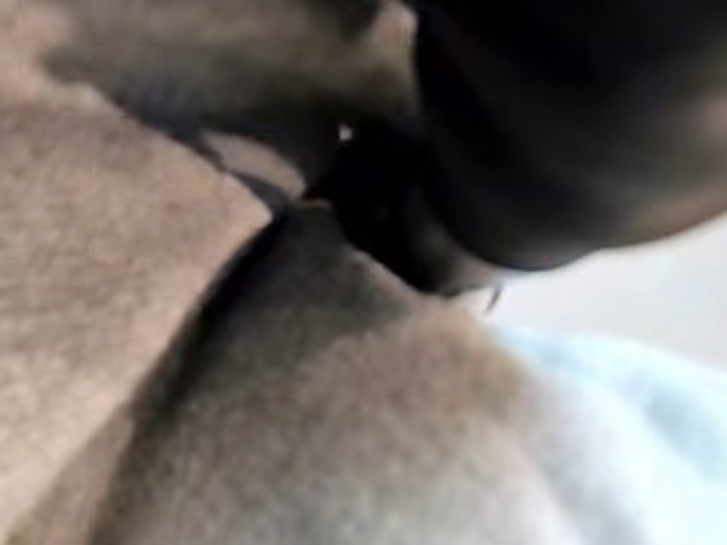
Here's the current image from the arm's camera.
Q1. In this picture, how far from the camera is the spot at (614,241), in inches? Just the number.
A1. 2.7

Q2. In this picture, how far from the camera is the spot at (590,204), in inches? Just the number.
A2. 2.6

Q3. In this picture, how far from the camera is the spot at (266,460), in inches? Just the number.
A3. 2.8

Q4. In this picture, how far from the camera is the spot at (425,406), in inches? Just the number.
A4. 2.8

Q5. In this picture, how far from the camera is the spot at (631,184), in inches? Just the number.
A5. 2.5

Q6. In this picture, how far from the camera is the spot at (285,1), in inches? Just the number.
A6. 2.9

